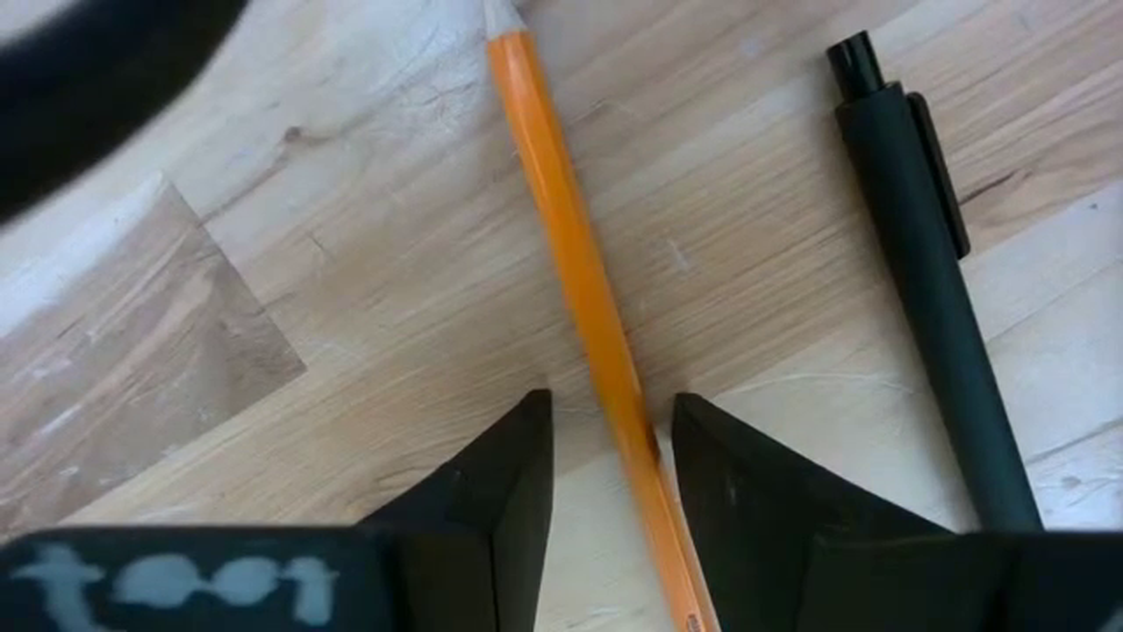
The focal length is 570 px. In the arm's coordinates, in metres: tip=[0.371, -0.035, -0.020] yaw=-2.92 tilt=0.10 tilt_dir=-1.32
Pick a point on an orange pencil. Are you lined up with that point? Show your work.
Orange pencil: pixel (588, 316)
Where the gripper would land: (618, 421)
Offset right in the picture: about -0.007 m
Offset up in the picture: about 0.025 m
Picture right, in the arm's axes = (cos(yaw), sin(yaw)) = (cos(-2.92), sin(-2.92)) = (-0.976, -0.220)
Picture up, in the arm's axes = (-sin(yaw), cos(yaw)) = (0.220, -0.976)
Move = offset right * picture right + offset up * picture up = -0.007 * (-0.976, -0.220) + 0.025 * (0.220, -0.976) = (0.012, -0.023) m
Goal = tip + move = (0.371, -0.035) + (0.012, -0.023) = (0.383, -0.058) m
Length of the move = sqrt(0.012^2 + (-0.023)^2) = 0.026 m
Lined up (within 0.02 m)? 0.026 >= 0.02, so no
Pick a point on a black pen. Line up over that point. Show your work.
Black pen: pixel (929, 301)
Where the gripper would land: (618, 421)
Offset right in the picture: about 0.045 m
Offset up in the picture: about 0.028 m
Picture right, in the arm's axes = (cos(yaw), sin(yaw)) = (cos(-2.92), sin(-2.92)) = (-0.976, -0.220)
Picture up, in the arm's axes = (-sin(yaw), cos(yaw)) = (0.220, -0.976)
Move = offset right * picture right + offset up * picture up = 0.045 * (-0.976, -0.220) + 0.028 * (0.220, -0.976) = (-0.038, -0.037) m
Goal = tip + move = (0.371, -0.035) + (-0.038, -0.037) = (0.333, -0.072) m
Length of the move = sqrt((-0.038)^2 + (-0.037)^2) = 0.053 m
Lined up to begin with (within 0.02 m)? 0.053 >= 0.02, so no
